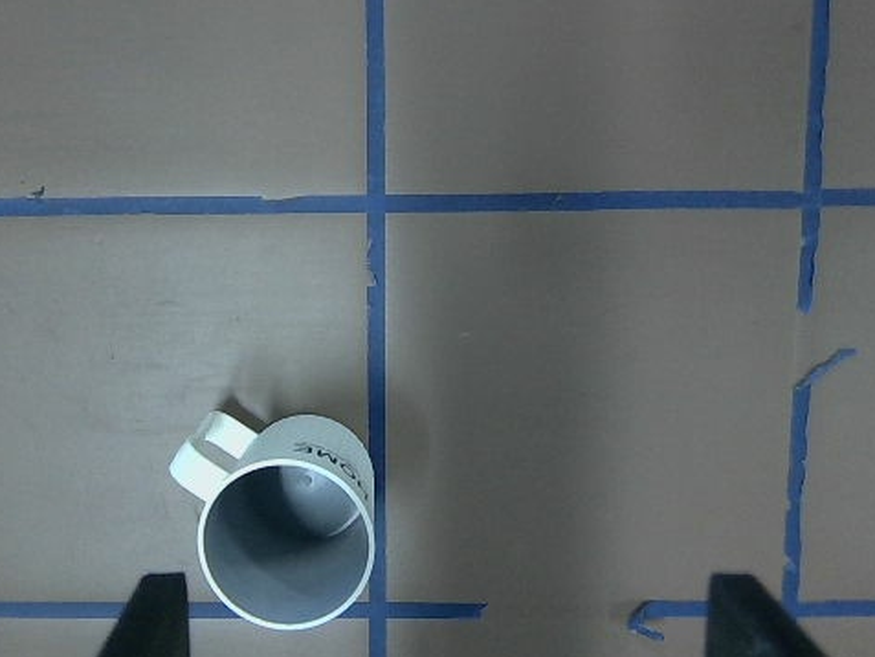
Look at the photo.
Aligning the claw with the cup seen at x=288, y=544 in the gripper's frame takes 62 millimetres left and 119 millimetres down.
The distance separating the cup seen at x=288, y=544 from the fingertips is 336 millimetres.
